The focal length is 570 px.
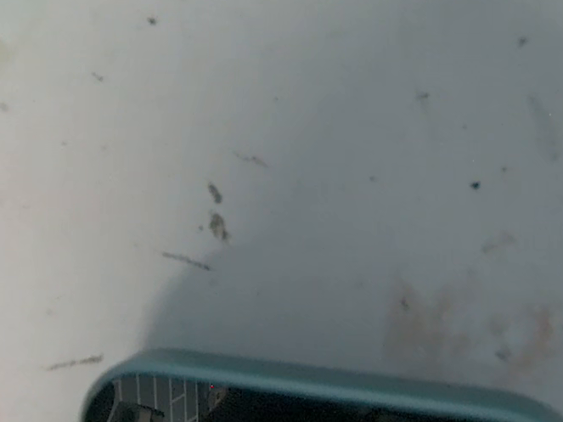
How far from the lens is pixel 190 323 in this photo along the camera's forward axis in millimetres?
97

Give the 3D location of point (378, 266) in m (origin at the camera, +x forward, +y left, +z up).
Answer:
(0.094, -0.016, -0.009)

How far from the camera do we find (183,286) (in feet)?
0.317

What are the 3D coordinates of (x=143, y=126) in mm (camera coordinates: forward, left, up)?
(96, 22, 13)

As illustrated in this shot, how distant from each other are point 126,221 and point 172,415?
0.102 feet

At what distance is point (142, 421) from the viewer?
0.084m

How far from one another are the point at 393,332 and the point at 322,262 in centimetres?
1.6

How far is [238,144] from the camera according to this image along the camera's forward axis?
95 millimetres

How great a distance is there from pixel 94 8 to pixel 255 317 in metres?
0.055

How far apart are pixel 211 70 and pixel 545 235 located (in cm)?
6.0

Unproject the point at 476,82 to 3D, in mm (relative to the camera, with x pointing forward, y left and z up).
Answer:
(92, -32, 19)

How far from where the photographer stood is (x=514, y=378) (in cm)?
9.4

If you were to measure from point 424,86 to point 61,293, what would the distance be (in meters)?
0.068

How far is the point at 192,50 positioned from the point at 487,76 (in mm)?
48

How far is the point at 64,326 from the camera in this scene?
0.098 meters

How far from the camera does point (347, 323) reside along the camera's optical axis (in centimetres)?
9.5

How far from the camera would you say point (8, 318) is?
0.324 feet

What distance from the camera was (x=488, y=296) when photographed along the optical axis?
94 millimetres
